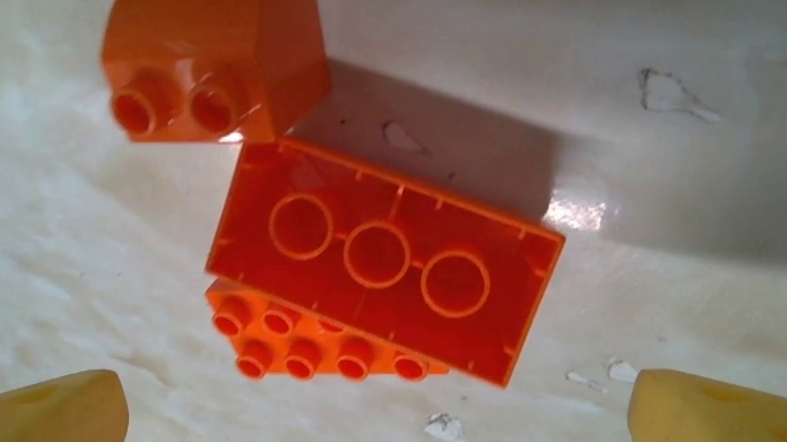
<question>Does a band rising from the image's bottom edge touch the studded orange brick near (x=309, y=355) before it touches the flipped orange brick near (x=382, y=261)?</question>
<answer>yes</answer>
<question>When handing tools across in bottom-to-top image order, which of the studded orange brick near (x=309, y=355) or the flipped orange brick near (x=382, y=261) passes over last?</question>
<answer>the flipped orange brick</answer>
